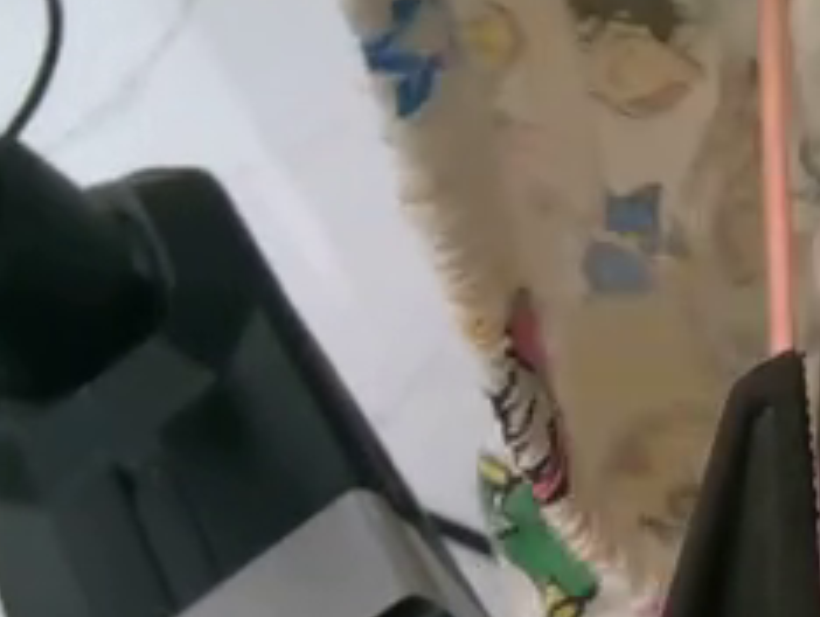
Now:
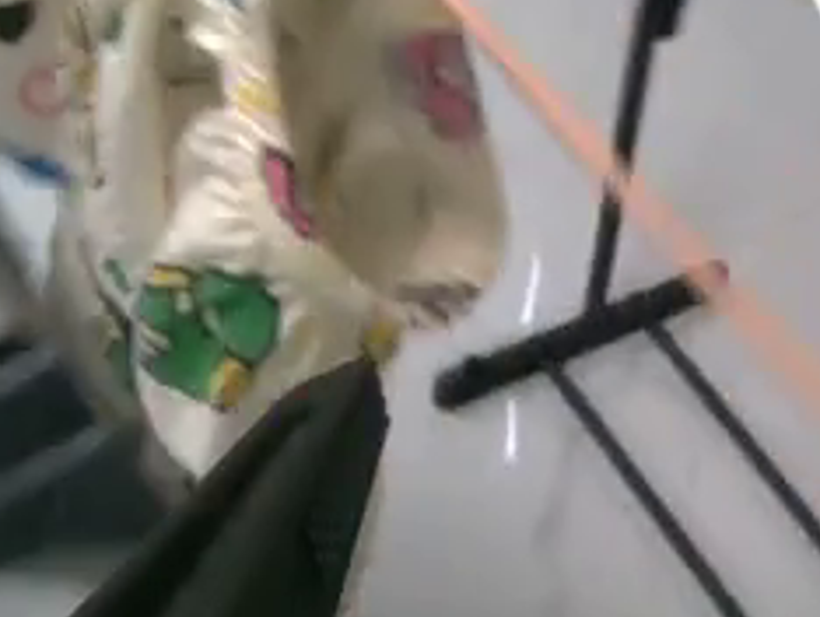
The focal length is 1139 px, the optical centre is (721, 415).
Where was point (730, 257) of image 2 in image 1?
out of view
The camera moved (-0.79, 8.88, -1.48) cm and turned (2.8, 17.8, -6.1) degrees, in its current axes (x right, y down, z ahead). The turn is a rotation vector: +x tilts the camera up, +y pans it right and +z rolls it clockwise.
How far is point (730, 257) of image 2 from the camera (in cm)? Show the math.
In image 1: out of view, so can't triangulate
Depth by eye ≈ 146.6 cm
